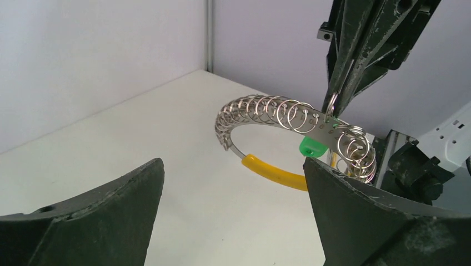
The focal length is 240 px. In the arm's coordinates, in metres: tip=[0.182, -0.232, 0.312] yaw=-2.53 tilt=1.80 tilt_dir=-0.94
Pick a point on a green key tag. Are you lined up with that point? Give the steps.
Green key tag: at (312, 149)
Spot straight below the gripper: below the image
Error right in the image ~ 0.061 m
Error up in the image ~ 0.032 m
Image right, in the arm's axes = (cos(yaw), sin(yaw)) = (cos(-2.53), sin(-2.53)) = (-0.819, -0.574)
Image up, in the arm's axes = (-sin(yaw), cos(yaw)) = (0.574, -0.819)
Move = error right * image right + error up * image up = 0.061 * (-0.819, -0.574) + 0.032 * (0.574, -0.819) = (-0.032, -0.061) m
New position = tip + move = (0.182, -0.232) + (-0.032, -0.061) = (0.150, -0.293) m
Distance to move = sqrt((-0.032)**2 + (-0.061)**2) = 0.069 m
Lined up (within 0.02 m)? 0.069 >= 0.02, so no
